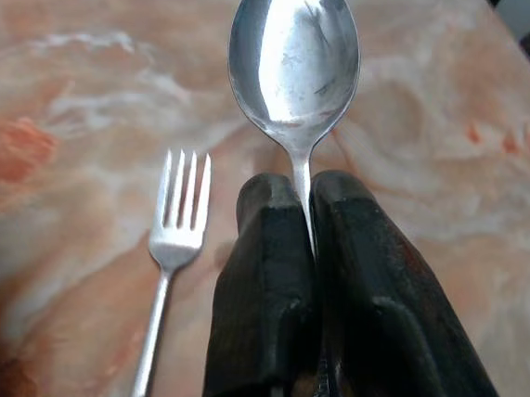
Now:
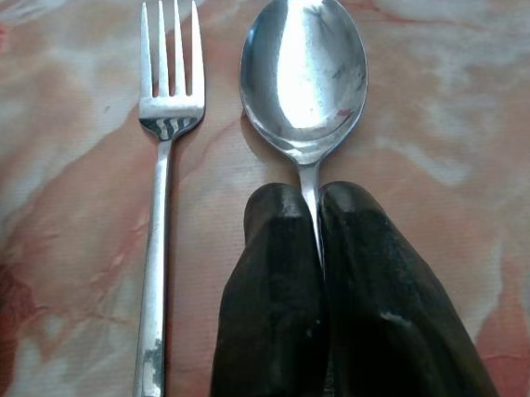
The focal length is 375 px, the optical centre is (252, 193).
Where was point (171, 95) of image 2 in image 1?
[177, 227]
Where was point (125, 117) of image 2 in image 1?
[138, 239]
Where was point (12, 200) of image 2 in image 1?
[34, 302]
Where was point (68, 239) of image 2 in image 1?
[74, 345]
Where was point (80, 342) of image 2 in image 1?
out of view
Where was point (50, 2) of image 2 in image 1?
[95, 123]
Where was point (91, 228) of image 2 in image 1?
[94, 337]
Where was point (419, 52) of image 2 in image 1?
hidden
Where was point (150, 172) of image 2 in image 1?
[151, 293]
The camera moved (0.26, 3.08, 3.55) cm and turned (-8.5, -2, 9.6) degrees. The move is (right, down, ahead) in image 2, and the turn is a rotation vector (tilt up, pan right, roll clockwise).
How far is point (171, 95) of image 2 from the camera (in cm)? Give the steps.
Match in image 1: (177, 227)
Lens distortion: small
With the camera's turn undone = (177, 227) rotated by (8.5, 2, -9.6) degrees = (193, 182)
Disparity in y = 182 - 95 = 87 px
Pixels from centre = 182 - 193 = -11 px
Depth = (focal length · move down - pixels from centre · move ahead) / disparity = (375 · 3.08 - (-11) · 3.55) / 87 = (1155 - (-39.05)) / 87 = 1194.05 / 87 = 13.7 cm
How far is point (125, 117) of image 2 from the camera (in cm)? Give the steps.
Match in image 1: (138, 239)
Lens distortion: small
With the camera's turn undone = (138, 239) rotated by (8.5, 2, -9.6) degrees = (158, 200)
Disparity in y = 200 - 117 = 83 px
Pixels from centre = 200 - 193 = 7 px
Depth = (focal length · move down - pixels from centre · move ahead) / disparity = (375 · 3.08 - 7 · 3.55) / 83 = (1155 - 24.85) / 83 = 1130.15 / 83 = 13.6 cm
